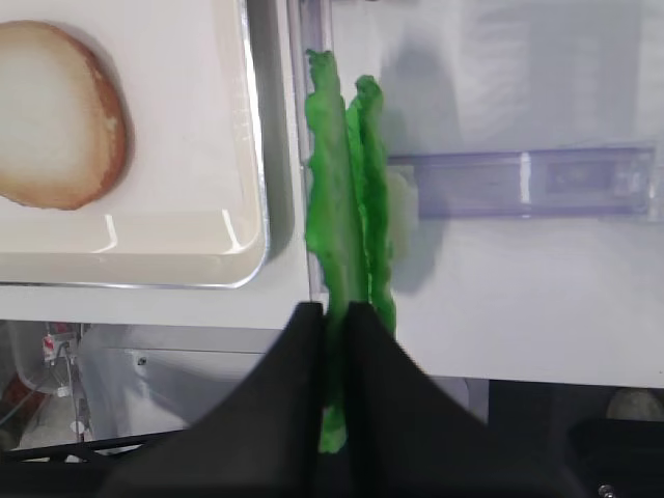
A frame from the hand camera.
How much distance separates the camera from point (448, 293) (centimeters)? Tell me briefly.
Point (448, 293) is at a depth of 27.9 cm.
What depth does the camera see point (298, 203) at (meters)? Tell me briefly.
Point (298, 203) lies at roughly 0.276 m from the camera.
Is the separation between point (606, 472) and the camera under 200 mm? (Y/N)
N.
